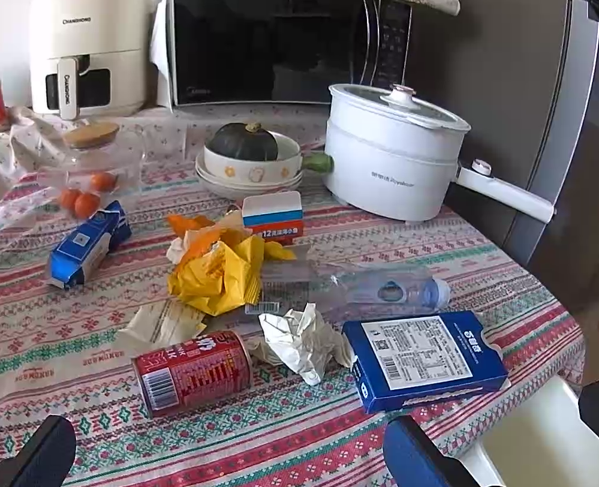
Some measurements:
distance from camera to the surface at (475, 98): 69.7 cm
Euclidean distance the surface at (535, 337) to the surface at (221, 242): 40.2 cm
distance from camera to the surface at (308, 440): 25.6 cm
